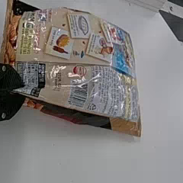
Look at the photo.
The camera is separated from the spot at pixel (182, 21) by 327.0 centimetres.
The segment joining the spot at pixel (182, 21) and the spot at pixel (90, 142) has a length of 376.5 centimetres.
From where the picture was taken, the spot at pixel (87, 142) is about 20.8 centimetres away.
